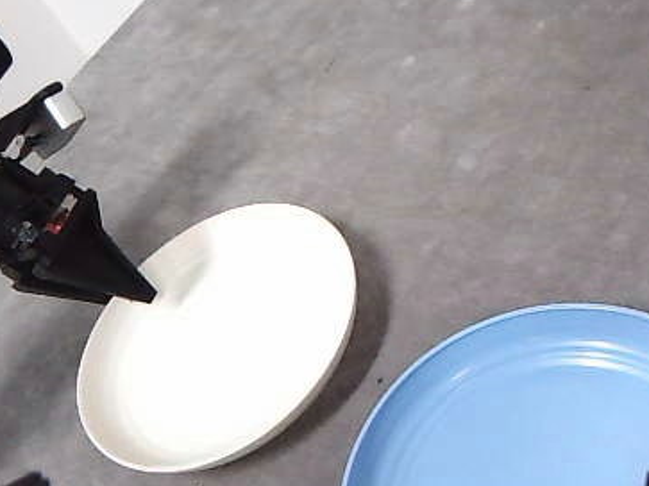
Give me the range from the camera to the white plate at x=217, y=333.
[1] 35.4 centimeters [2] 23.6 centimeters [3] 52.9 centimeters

[3]

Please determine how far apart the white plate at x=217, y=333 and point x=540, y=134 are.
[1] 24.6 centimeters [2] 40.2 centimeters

[1]

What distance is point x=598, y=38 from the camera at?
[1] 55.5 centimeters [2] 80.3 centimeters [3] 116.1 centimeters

[1]

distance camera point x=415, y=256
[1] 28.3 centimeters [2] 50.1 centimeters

[2]

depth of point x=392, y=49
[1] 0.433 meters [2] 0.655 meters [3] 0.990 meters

[2]

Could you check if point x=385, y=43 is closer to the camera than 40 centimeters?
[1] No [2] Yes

[1]

